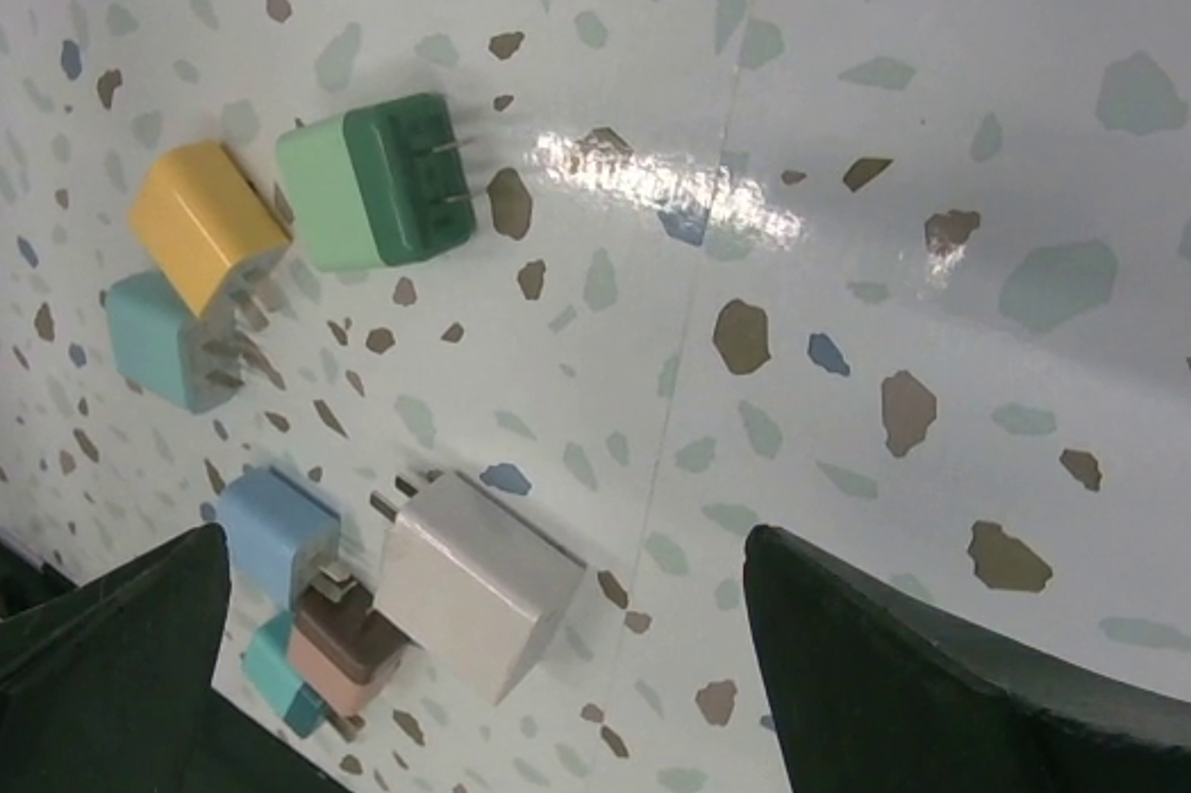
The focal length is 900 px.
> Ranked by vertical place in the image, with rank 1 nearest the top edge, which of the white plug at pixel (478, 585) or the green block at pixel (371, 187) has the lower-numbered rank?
the green block
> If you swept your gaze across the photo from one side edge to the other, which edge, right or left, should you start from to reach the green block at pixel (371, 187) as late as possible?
right
